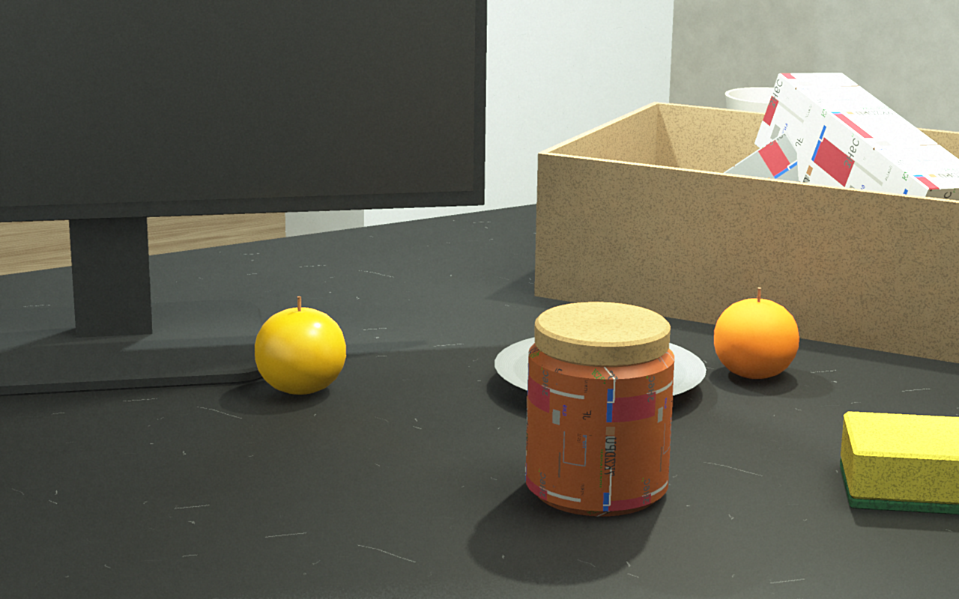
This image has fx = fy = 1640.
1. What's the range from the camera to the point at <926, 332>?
1.21 m
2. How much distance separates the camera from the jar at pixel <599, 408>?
0.92 m
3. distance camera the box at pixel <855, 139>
1.29 m
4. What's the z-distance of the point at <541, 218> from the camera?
1.33 m
